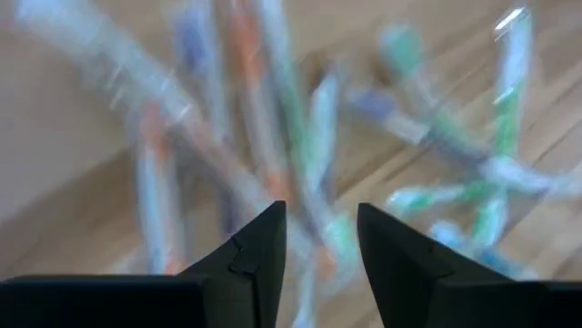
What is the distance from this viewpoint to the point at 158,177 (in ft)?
0.462

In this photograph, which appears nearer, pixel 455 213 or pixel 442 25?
pixel 442 25

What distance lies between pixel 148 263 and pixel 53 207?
0.048 m

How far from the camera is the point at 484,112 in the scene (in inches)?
9.20

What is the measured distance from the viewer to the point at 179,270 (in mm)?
150

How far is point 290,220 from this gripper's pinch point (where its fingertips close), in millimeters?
64

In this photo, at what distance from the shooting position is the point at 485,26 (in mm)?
223

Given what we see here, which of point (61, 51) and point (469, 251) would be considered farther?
point (469, 251)

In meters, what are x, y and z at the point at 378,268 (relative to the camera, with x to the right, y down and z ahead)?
(0.023, 0.028, 0.080)

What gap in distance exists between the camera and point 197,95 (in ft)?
0.474

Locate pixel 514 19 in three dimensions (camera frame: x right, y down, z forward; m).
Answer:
(0.178, -0.118, 0.235)

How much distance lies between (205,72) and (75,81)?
0.180 ft

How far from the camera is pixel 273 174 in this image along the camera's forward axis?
16.5cm

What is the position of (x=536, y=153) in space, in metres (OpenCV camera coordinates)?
(0.226, -0.012, 0.270)

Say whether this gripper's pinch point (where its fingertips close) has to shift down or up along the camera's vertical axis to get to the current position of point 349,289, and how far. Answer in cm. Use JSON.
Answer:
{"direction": "down", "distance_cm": 6.4}

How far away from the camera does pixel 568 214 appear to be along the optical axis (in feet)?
1.001

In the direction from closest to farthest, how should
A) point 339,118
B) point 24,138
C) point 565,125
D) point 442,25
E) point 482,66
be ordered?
point 24,138 → point 339,118 → point 442,25 → point 482,66 → point 565,125

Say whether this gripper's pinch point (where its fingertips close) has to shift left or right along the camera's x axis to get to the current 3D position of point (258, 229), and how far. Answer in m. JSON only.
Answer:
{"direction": "left", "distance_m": 0.019}

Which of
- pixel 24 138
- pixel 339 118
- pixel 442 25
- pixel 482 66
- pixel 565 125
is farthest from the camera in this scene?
pixel 565 125

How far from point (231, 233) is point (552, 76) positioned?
31.3 centimetres

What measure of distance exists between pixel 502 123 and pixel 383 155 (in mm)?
128

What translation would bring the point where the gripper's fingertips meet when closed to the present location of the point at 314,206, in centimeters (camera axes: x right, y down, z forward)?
(0.2, 0.4, 6.5)

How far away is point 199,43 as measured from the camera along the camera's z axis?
0.142 metres

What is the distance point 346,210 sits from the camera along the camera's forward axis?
0.190 metres

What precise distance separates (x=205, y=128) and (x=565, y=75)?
0.331 m

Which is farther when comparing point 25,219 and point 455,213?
point 455,213

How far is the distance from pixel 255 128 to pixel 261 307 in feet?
0.343
